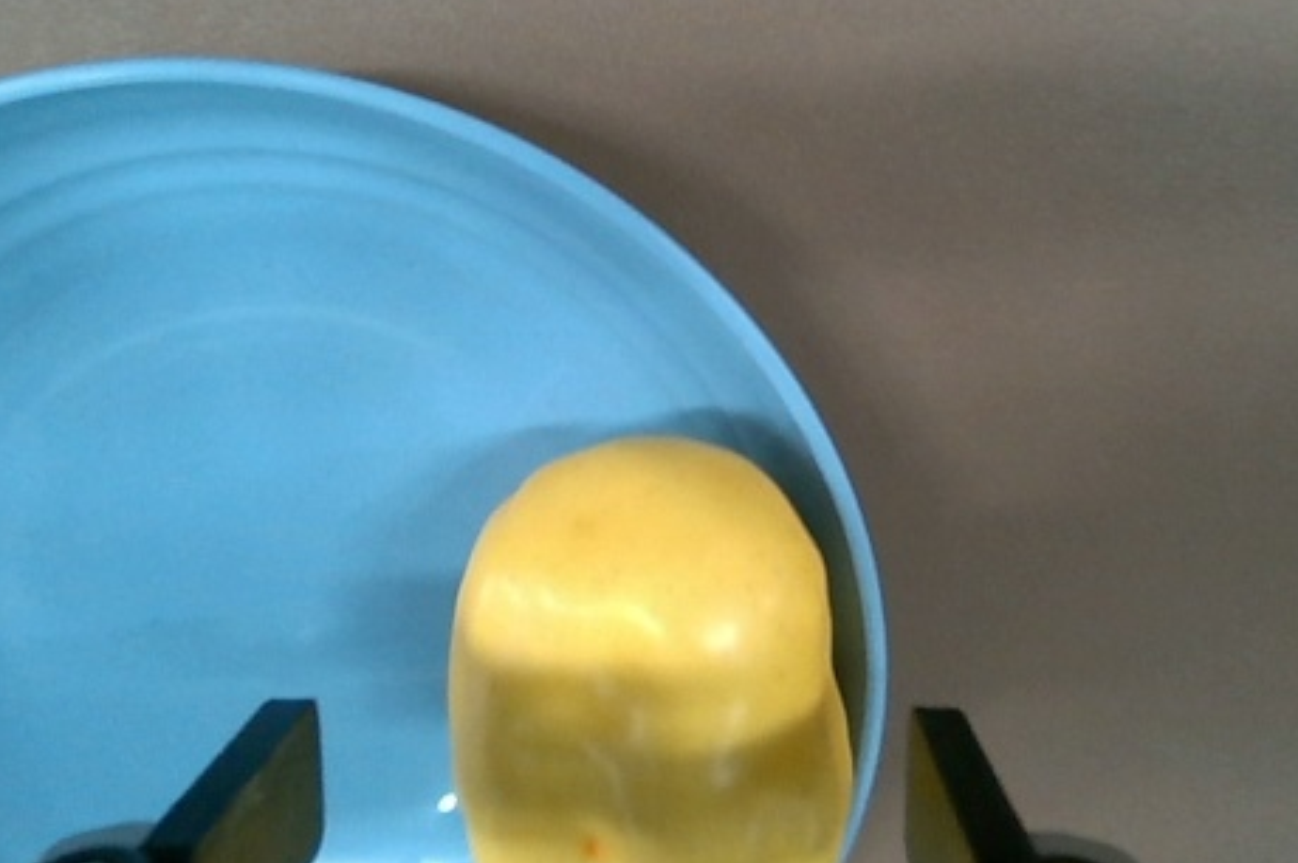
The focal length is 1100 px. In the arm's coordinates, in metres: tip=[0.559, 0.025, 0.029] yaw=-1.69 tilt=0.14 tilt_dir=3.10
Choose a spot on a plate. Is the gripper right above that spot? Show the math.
Plate: pixel (184, 356)
Spot straight below the gripper: (623, 737)
Error right in the picture: about -0.071 m
Error up in the picture: about 0.053 m
Picture right, in the arm's axes = (cos(yaw), sin(yaw)) = (cos(-1.69), sin(-1.69)) = (-0.119, -0.993)
Picture up, in the arm's axes = (-sin(yaw), cos(yaw)) = (0.993, -0.119)
Move = error right * picture right + error up * picture up = -0.071 * (-0.119, -0.993) + 0.053 * (0.993, -0.119) = (0.061, 0.064) m
Target = tip + move = (0.559, 0.025) + (0.061, 0.064) = (0.620, 0.089) m
Distance to move = sqrt(0.061^2 + 0.064^2) = 0.088 m
Lined up (within 0.02 m)? 0.088 >= 0.02, so no
